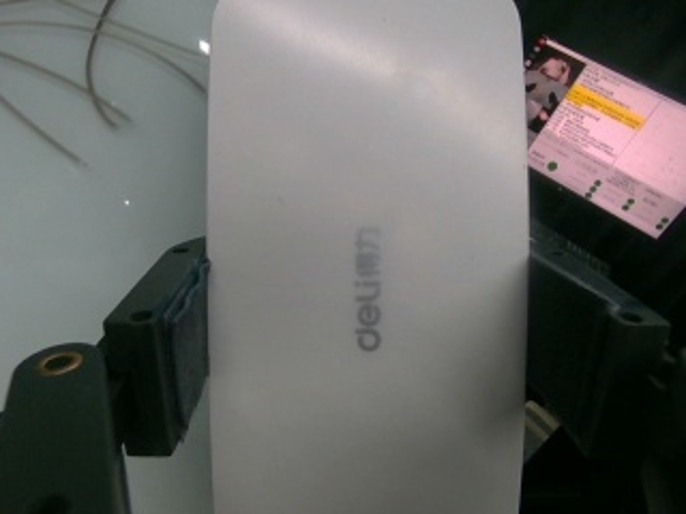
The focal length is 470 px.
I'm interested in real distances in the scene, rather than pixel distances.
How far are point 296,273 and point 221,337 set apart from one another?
0.02 meters

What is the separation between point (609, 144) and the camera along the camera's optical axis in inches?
53.12

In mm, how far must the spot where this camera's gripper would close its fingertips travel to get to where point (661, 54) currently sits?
1961

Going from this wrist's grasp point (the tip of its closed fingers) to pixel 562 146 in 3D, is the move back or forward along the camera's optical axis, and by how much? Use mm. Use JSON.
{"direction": "forward", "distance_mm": 1286}

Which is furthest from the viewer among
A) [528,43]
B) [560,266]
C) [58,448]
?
[528,43]

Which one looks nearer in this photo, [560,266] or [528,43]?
[560,266]

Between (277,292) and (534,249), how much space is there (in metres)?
0.05

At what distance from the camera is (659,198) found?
1.33m

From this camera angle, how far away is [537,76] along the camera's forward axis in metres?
1.39

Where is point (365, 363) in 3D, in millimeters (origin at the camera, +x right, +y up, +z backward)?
(4, -20, -89)

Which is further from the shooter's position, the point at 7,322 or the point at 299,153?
the point at 7,322

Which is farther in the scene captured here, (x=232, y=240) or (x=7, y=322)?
(x=7, y=322)

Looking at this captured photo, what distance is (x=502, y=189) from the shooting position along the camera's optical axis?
91 mm

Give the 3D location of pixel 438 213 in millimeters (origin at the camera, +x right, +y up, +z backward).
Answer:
(18, 8, -90)

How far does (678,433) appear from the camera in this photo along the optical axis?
64 mm

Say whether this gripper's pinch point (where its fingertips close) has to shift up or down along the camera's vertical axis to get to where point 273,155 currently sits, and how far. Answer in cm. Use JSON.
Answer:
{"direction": "up", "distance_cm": 2.6}

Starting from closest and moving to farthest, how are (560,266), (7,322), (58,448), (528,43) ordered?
(58,448)
(560,266)
(7,322)
(528,43)

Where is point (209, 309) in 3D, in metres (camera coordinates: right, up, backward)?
(-0.026, -0.010, -0.088)

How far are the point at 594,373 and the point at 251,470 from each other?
0.06 metres

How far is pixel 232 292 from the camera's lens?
0.09 meters

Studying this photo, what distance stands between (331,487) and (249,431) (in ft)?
0.06

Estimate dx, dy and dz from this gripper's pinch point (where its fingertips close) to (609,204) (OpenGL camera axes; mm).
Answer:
(776, 160, -1275)

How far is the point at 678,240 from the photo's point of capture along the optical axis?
171.5cm

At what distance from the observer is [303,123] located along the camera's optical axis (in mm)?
89

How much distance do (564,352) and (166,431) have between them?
0.07 metres

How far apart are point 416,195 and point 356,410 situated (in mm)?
42

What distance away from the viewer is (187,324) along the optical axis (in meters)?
0.07
